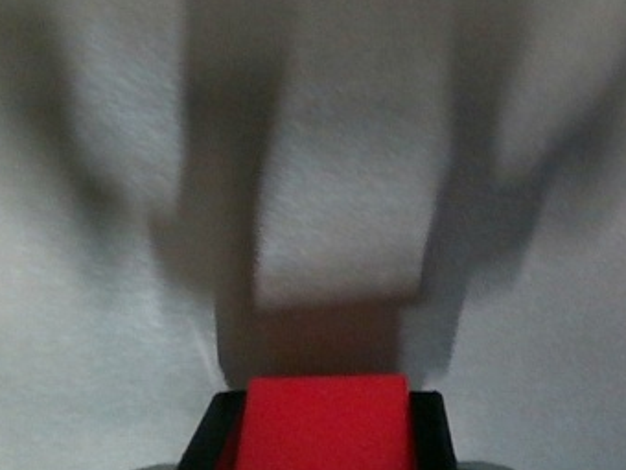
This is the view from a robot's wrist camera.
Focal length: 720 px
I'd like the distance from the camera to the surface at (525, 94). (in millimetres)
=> 123mm from the camera.
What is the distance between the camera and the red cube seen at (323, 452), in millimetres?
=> The red cube seen at (323, 452) sits about 140mm away.
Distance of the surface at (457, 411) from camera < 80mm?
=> nope
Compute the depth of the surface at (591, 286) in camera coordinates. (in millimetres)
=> About 155mm.
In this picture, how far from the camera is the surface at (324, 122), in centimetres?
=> About 12.6cm from the camera.
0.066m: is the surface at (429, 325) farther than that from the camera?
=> yep
